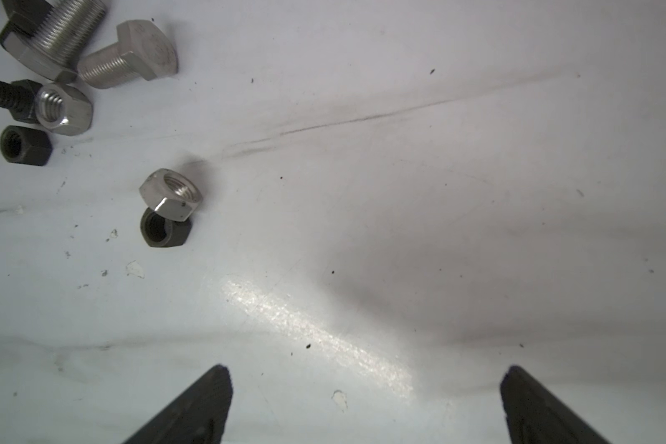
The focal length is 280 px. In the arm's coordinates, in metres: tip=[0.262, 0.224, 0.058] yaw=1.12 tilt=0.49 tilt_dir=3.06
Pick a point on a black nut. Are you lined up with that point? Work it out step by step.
Black nut: pixel (163, 232)
Spot straight below the gripper: (379, 330)
Offset right in the image ~ -0.116 m
Offset up in the image ~ 0.045 m
Image right, in the arm's axes = (cos(yaw), sin(yaw)) = (cos(1.12), sin(1.12)) = (0.436, 0.900)
Image up, in the arm's axes = (-sin(yaw), cos(yaw)) = (-0.900, 0.436)
Move = offset right * image right + offset up * image up = -0.116 * (0.436, 0.900) + 0.045 * (-0.900, 0.436) = (-0.091, -0.085) m
Target = tip + move = (0.262, 0.224) + (-0.091, -0.085) = (0.171, 0.139) m
Distance to move = sqrt((-0.091)**2 + (-0.085)**2) = 0.125 m
Lined up (within 0.02 m)? 0.125 >= 0.02, so no
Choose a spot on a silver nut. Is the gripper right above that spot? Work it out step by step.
Silver nut: pixel (169, 192)
Spot straight below the gripper: (379, 330)
Offset right in the image ~ -0.098 m
Offset up in the image ~ 0.063 m
Image right, in the arm's axes = (cos(yaw), sin(yaw)) = (cos(1.12), sin(1.12)) = (0.436, 0.900)
Image up, in the arm's axes = (-sin(yaw), cos(yaw)) = (-0.900, 0.436)
Move = offset right * image right + offset up * image up = -0.098 * (0.436, 0.900) + 0.063 * (-0.900, 0.436) = (-0.099, -0.061) m
Target = tip + move = (0.262, 0.224) + (-0.099, -0.061) = (0.163, 0.163) m
Distance to move = sqrt((-0.099)**2 + (-0.061)**2) = 0.116 m
Lined up (within 0.02 m)? 0.116 >= 0.02, so no
